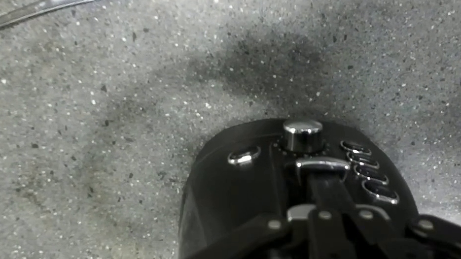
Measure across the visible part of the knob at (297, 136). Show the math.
True size ≈ 2.1 cm
Opposite edges: (283, 137), (321, 136)
Apparent size = √((321 − 283)² + (137 − 136)²) = 38 px
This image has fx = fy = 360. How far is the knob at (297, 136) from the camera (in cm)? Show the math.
Distance from the camera = focal length × true size / apparent size = 360 × 2.1 / 38 = 19.9 cm
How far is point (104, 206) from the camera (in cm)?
29.5
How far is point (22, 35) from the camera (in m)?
0.235
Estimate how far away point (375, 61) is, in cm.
26.1
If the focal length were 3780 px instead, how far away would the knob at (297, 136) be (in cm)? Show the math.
Distance from the camera = focal length × true size / apparent size = 3780 × 2.1 / 38 = 208.9 cm
